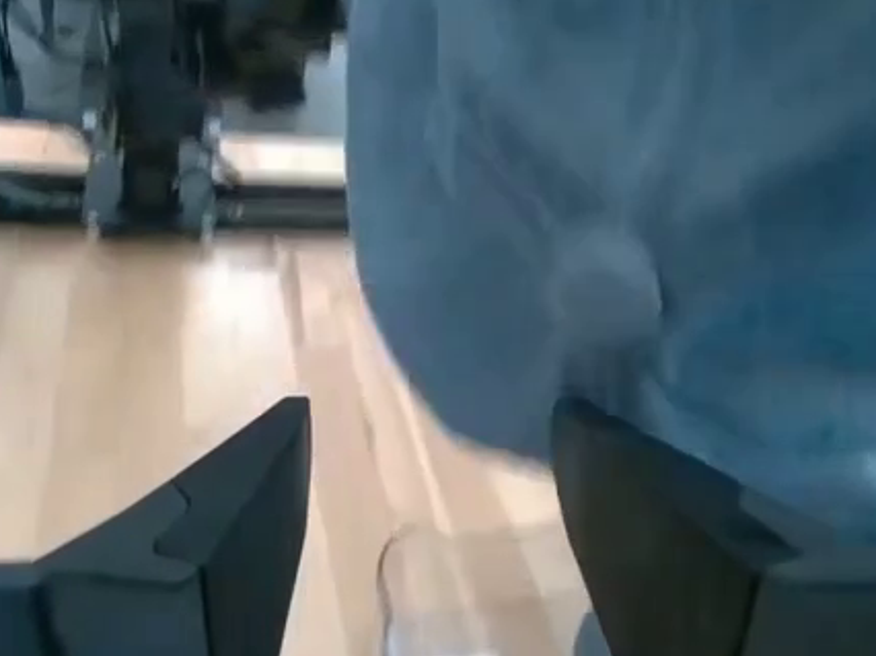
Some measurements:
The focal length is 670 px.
In the camera picture, the jaws need to travel toward the cloth at (689, 149) by going up.
The depth of the cloth at (689, 149) is 9.0 cm.
I need to move sideways to line up with the cloth at (689, 149), and the move is 3.2 cm to the right.
